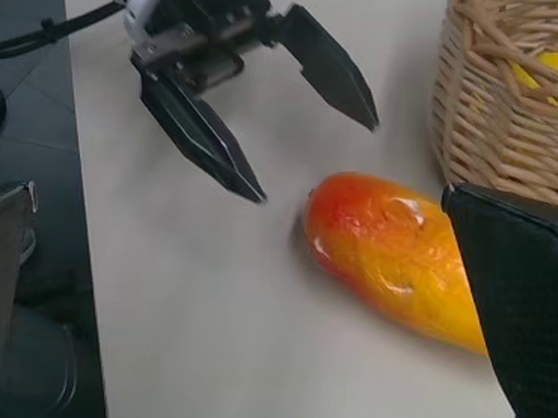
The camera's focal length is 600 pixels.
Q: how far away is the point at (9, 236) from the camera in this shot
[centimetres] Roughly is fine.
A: 9 cm
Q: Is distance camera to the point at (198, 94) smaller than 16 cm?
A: no
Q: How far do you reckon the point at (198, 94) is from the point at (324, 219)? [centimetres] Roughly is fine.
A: 9 cm
